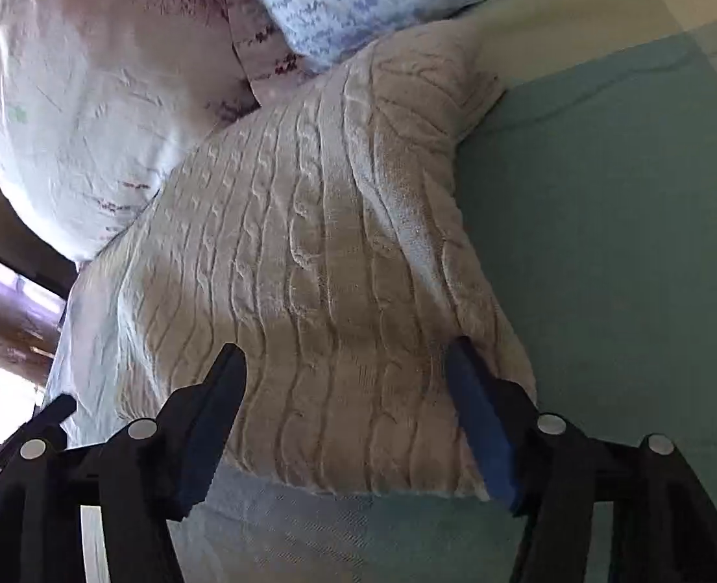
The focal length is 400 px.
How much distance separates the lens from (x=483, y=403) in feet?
0.28

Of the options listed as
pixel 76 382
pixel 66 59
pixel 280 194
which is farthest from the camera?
pixel 76 382

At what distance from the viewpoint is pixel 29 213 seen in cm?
40.7

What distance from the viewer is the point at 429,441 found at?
9.6cm

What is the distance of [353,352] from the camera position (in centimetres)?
11.5

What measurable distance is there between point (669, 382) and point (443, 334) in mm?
70

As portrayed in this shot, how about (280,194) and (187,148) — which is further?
(187,148)

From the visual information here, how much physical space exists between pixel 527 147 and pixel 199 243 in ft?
0.50

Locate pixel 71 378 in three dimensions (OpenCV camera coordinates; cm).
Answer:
(-36.3, 12.3, 40.8)

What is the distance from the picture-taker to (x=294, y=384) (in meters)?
0.12

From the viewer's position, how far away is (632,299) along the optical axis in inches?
4.07

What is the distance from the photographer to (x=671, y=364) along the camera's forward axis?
88 mm

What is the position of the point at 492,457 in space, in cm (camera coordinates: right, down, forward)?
(2.8, 3.6, 7.8)

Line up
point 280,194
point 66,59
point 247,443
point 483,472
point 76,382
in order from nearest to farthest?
1. point 483,472
2. point 247,443
3. point 280,194
4. point 66,59
5. point 76,382

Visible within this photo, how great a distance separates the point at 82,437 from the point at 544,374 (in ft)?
1.36

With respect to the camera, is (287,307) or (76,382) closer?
(287,307)

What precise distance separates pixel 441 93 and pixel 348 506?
5.95 inches

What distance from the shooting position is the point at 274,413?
0.12 metres

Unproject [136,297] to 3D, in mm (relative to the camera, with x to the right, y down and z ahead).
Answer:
(-118, 6, 191)

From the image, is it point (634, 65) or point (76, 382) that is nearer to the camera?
point (634, 65)

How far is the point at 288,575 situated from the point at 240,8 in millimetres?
374

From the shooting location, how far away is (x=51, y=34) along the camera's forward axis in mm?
205

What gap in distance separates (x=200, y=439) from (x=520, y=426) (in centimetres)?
6.8
